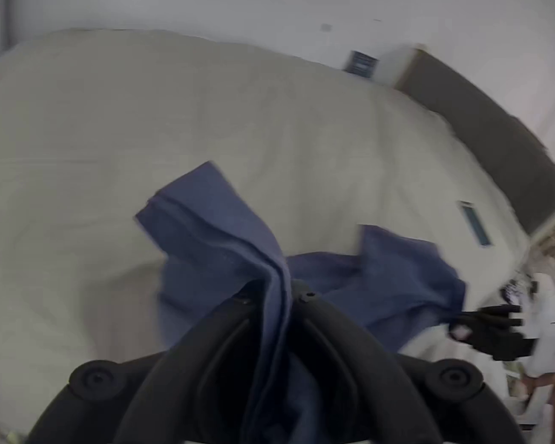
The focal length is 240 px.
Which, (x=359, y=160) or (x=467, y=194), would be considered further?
(x=467, y=194)

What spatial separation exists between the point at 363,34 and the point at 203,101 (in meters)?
1.074

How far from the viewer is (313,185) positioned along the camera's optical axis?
43.6 cm

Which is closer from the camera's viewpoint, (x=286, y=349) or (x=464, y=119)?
(x=286, y=349)

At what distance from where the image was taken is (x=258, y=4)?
29.85 inches

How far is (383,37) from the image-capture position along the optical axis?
0.995m

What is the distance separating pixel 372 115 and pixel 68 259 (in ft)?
2.969

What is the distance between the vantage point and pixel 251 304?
87 millimetres

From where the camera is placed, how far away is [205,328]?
0.240ft

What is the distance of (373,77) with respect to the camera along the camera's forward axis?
1213 millimetres

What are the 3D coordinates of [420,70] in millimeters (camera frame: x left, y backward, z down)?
(-814, -1015, -813)

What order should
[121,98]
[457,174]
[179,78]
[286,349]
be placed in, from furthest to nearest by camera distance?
[457,174] > [179,78] > [121,98] > [286,349]

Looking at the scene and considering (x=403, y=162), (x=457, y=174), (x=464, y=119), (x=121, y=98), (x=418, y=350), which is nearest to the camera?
(x=418, y=350)

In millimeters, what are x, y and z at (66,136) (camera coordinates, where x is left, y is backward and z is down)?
(376, -302, -135)

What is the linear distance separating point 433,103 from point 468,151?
33.4cm

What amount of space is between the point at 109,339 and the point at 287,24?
1257 millimetres

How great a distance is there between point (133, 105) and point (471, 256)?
87.6cm

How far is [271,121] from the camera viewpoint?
1.694 ft

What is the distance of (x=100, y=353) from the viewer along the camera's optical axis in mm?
186

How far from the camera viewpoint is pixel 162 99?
1.446 feet

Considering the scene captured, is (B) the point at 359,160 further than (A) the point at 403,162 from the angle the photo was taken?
No

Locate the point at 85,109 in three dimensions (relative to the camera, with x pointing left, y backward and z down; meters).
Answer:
(0.390, -0.348, -0.209)

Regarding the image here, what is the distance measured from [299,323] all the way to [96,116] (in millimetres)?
502
